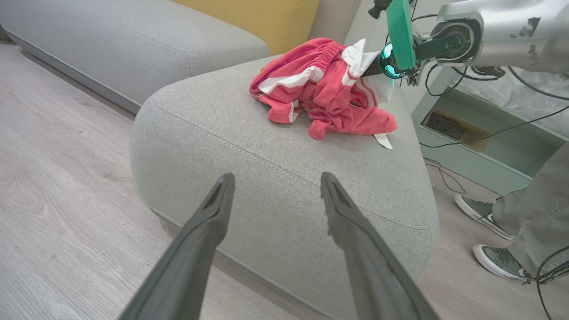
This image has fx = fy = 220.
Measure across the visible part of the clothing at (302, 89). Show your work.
Real size ≈ 23.5 cm
Endpoints: (252, 94), (393, 82)
Apparent size = √((393 - 252)² + (94 - 82)²) = 142 px
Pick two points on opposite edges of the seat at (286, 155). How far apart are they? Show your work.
Real size ≈ 51.0 cm
Endpoints: (170, 85), (434, 245)
Apparent size = √((434 - 170)² + (245 - 85)²) = 309 px
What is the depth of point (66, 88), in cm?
85.4
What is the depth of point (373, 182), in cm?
32.9
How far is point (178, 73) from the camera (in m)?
0.617
